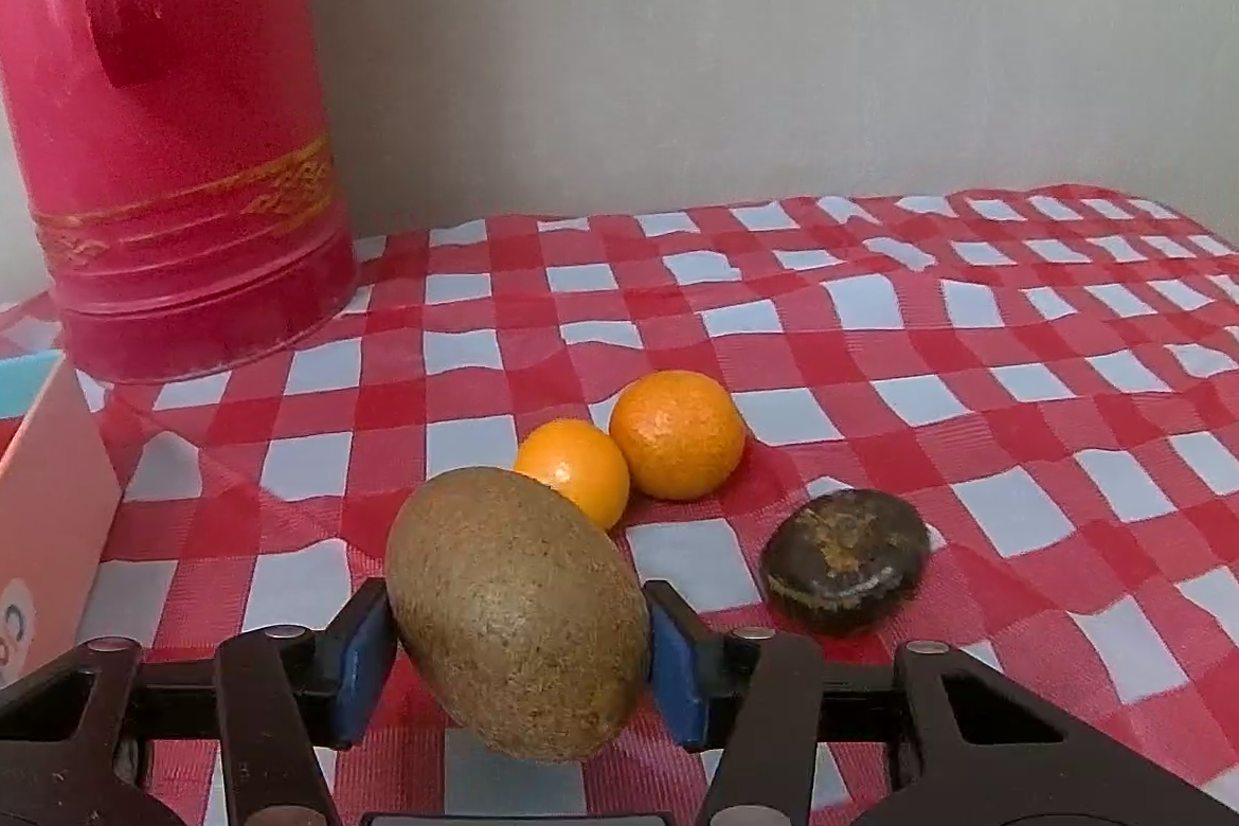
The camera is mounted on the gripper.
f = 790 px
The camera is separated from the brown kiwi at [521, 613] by 0.116 meters.
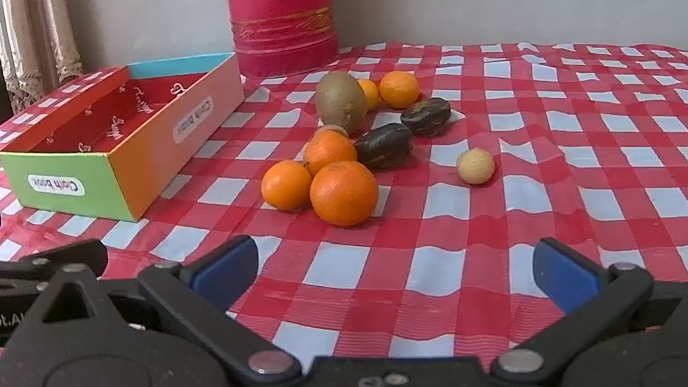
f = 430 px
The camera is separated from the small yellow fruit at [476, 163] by 0.282 meters.
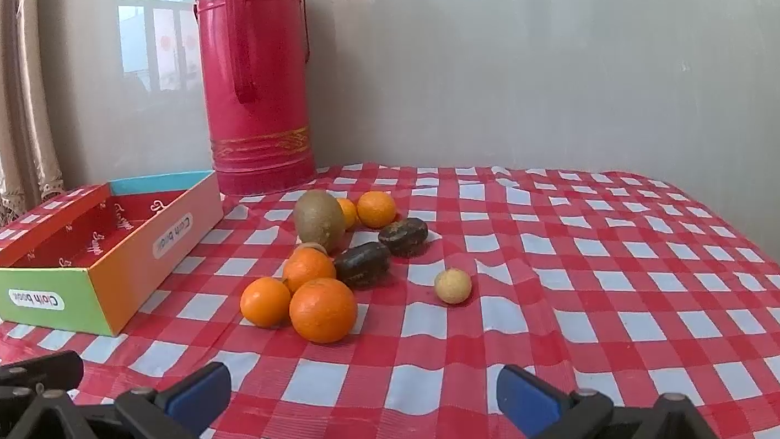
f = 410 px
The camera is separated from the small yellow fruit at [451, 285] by 0.275 meters.
